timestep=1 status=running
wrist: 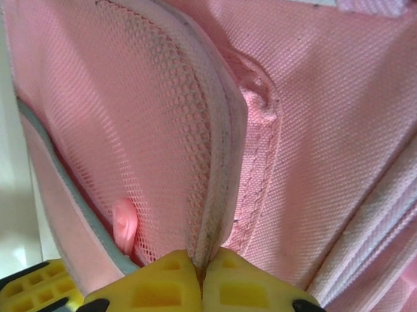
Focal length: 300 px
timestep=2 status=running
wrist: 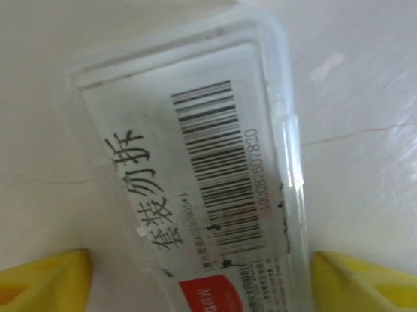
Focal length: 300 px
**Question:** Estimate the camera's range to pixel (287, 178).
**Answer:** 7.7 cm.

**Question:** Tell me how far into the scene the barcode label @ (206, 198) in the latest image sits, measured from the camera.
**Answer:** 7.7 cm.

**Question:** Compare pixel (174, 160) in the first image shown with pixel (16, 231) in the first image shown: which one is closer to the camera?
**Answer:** Pixel (174, 160) in the first image shown.

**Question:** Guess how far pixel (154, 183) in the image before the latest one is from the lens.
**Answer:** 10.5 cm.

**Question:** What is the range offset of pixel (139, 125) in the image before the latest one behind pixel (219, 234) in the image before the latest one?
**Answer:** 2.0 cm.

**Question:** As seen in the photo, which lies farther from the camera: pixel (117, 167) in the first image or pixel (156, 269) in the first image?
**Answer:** Pixel (117, 167) in the first image.

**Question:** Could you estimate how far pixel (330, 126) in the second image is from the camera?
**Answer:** 7.3 cm.

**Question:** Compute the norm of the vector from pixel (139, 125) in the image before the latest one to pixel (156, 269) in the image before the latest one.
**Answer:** 5.2 cm.

